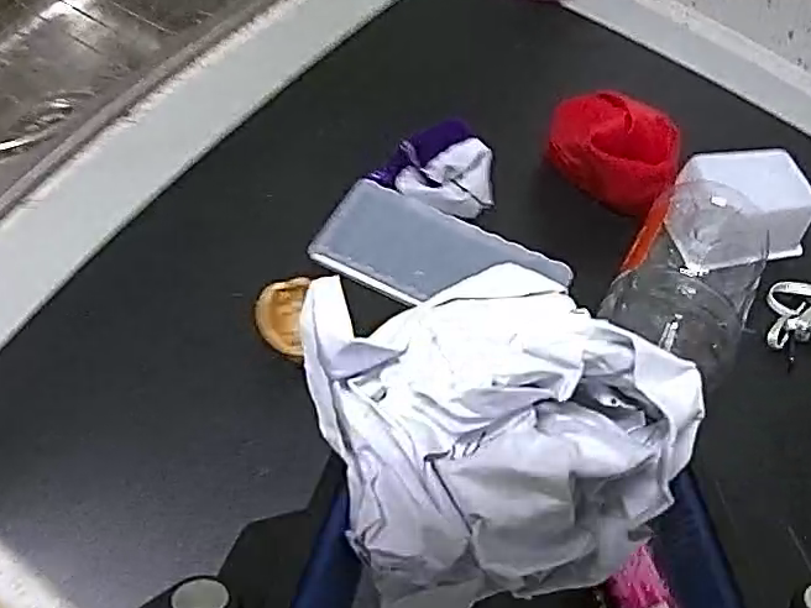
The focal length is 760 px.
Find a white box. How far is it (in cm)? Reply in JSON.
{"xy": [760, 192], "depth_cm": 36.8}
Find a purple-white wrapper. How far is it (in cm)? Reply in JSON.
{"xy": [449, 168], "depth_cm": 33.8}
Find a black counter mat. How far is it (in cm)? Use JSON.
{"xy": [115, 409], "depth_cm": 26.6}
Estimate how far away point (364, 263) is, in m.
0.324
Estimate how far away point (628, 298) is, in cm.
30.8
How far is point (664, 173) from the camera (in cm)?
35.9
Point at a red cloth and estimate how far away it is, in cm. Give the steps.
Position in the image: (616, 143)
Opposite edges: (552, 118), (674, 179)
Size in pixels = sqrt((674 - 552)**2 + (179 - 118)**2) = 136 px
Actual size ~ 6.6 cm
Depth = focal length * actual size / size in pixels = 760 * 6.6 / 136 = 36.9 cm
